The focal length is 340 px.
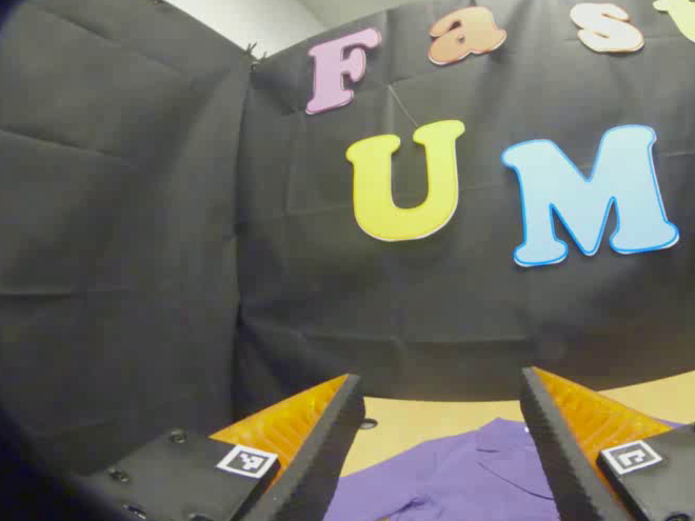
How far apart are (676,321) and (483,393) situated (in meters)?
0.519

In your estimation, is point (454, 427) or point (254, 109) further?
point (254, 109)

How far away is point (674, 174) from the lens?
470 mm

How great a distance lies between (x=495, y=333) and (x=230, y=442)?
764 mm

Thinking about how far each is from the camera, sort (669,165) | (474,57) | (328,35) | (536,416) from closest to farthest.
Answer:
(536,416) < (669,165) < (474,57) < (328,35)

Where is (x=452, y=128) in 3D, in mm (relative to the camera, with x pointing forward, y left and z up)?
(830, -276, 414)

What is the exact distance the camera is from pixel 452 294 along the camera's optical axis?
810 millimetres

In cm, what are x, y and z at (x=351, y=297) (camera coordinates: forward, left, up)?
(98.2, -0.8, -12.2)

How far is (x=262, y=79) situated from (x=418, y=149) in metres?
0.982

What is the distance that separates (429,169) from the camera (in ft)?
2.847

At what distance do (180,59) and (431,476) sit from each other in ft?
5.563

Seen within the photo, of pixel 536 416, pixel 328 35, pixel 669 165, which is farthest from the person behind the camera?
pixel 328 35

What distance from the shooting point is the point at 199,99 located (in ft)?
3.907

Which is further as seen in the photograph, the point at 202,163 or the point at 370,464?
the point at 202,163

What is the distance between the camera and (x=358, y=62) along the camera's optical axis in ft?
3.445

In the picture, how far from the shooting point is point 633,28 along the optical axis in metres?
0.470

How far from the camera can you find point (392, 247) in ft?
3.009

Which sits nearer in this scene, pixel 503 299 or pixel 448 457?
pixel 448 457

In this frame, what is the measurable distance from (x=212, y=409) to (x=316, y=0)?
11.701ft

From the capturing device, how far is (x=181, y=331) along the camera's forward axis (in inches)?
41.71

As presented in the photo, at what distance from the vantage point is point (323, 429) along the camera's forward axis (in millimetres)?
112

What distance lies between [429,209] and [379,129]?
34.9 centimetres

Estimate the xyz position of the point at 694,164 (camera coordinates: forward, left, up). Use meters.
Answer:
(0.433, -0.786, 0.234)
